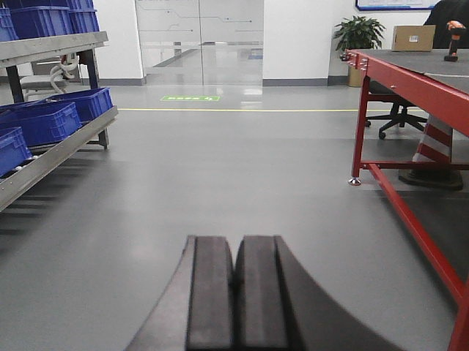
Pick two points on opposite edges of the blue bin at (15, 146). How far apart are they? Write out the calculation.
Physical size ≈ 18.9 cm
Endpoints: (15, 127), (15, 166)
Size in pixels = 166 − 127 = 39 px
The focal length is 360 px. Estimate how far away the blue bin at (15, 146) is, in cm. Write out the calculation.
Depth = focal length × physical size / size in pixels = 360 × 18.9 / 39 = 174.5 cm
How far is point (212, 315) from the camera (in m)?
0.086
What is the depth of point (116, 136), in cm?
329.4
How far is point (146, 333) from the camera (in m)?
0.079
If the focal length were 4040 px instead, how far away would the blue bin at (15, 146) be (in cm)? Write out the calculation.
Depth = focal length × physical size / size in pixels = 4040 × 18.9 / 39 = 1957.8 cm
